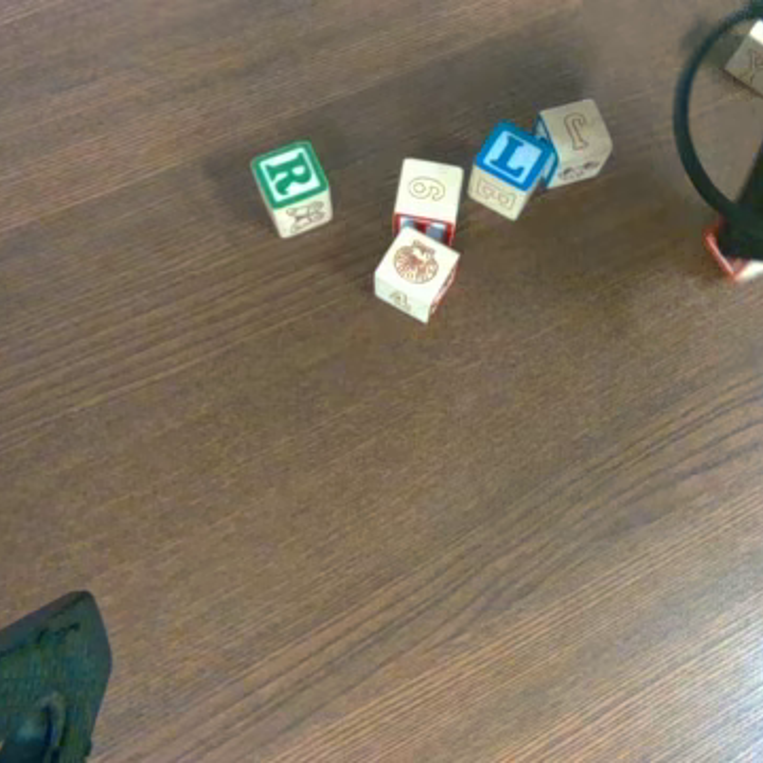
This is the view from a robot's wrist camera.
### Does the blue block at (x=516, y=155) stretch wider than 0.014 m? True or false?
True.

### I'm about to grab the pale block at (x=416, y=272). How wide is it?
Around 0.032 m, I'd say.

